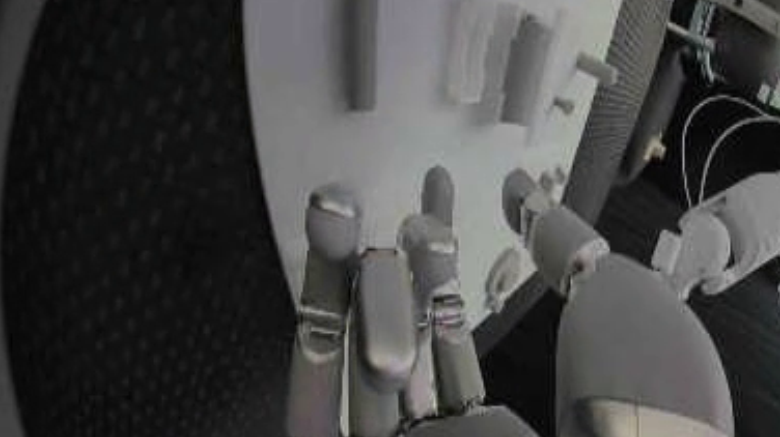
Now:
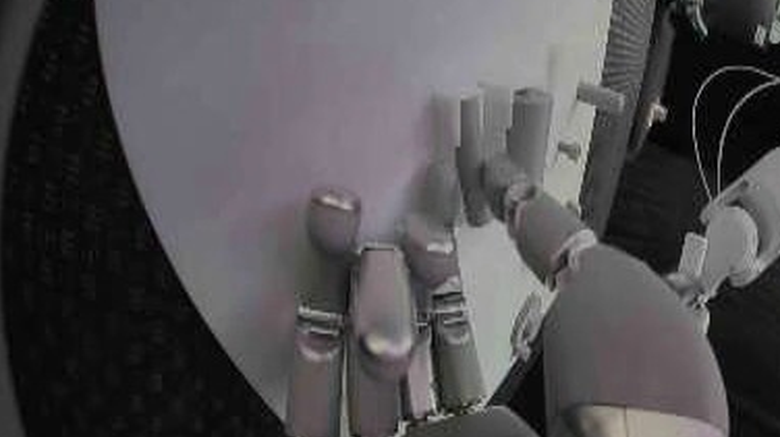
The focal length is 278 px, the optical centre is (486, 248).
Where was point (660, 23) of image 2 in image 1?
[670, 60]
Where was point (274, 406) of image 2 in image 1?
[268, 190]
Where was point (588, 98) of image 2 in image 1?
[588, 67]
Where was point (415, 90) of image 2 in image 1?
out of view
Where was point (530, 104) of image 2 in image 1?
[535, 27]
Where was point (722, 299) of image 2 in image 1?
hidden
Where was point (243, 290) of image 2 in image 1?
[286, 54]
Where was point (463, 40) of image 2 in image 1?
out of view
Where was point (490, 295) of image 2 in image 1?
[475, 213]
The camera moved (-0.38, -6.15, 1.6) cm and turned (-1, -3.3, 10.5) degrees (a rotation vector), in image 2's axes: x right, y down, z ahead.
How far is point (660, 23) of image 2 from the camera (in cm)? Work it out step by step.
Same point in image 1: (670, 60)
Lens distortion: too large to triangulate
Depth ~ 97.1 cm
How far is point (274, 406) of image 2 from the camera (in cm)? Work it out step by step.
Same point in image 1: (268, 190)
Lens distortion: too large to triangulate
Depth ~ 9.4 cm
